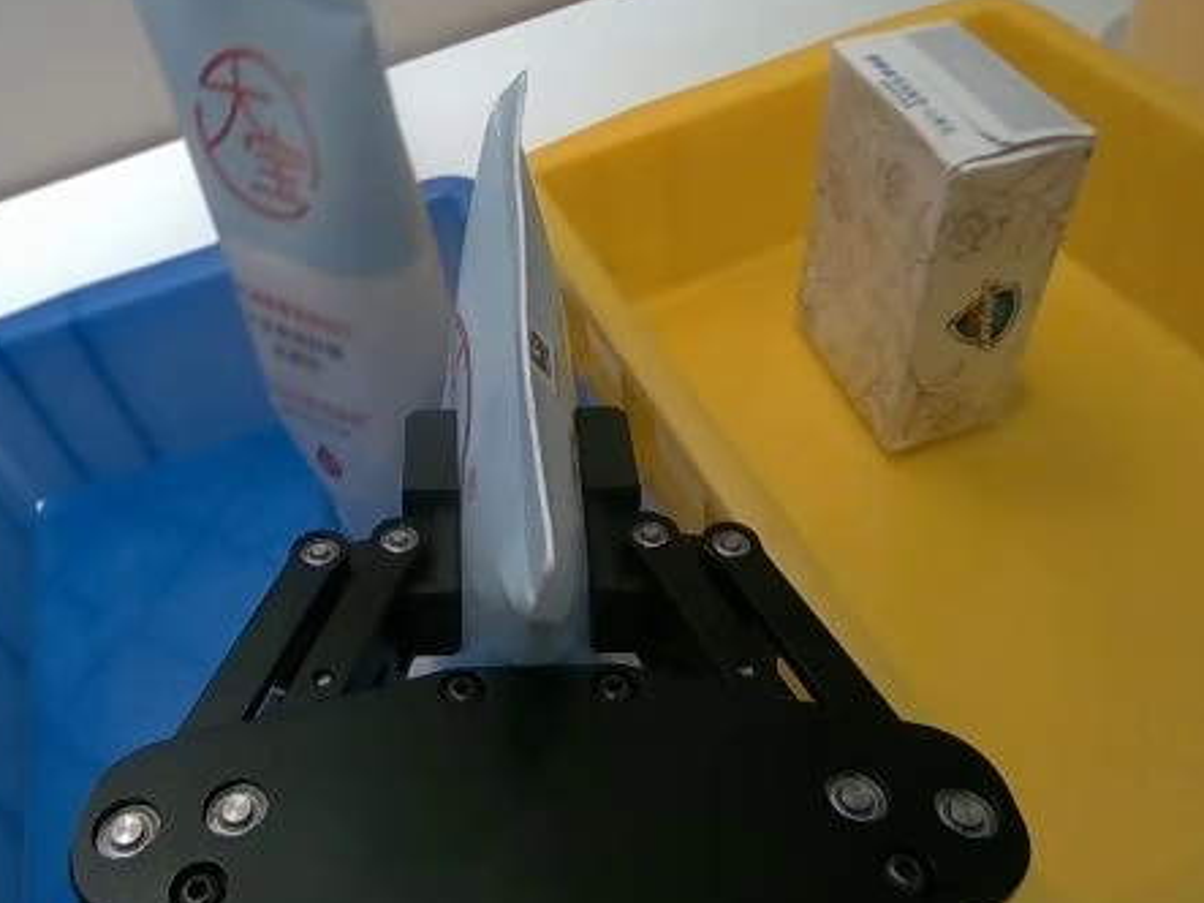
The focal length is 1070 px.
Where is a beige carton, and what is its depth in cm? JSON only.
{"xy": [949, 159], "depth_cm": 22.3}
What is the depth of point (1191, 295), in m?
0.30
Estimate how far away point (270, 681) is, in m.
0.13
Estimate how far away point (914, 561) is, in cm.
27.9
